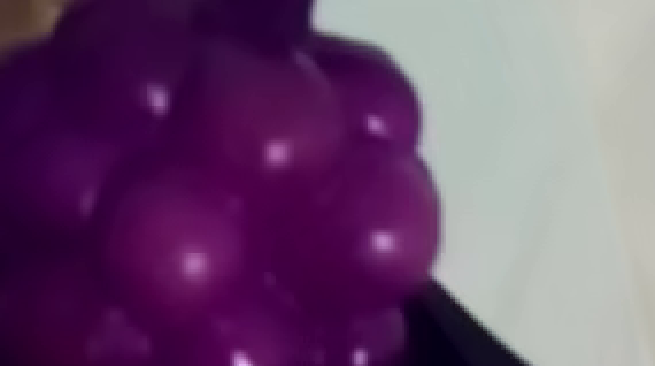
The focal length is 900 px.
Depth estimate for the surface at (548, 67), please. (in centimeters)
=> Roughly 45.9 cm.
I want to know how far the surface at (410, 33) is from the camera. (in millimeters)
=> Roughly 415 mm.
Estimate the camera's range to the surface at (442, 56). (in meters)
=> Roughly 0.425 m.
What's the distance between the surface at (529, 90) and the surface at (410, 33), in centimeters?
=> Roughly 8.0 cm.
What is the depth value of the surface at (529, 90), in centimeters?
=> Roughly 45.4 cm.
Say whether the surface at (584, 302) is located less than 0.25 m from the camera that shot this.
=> No.
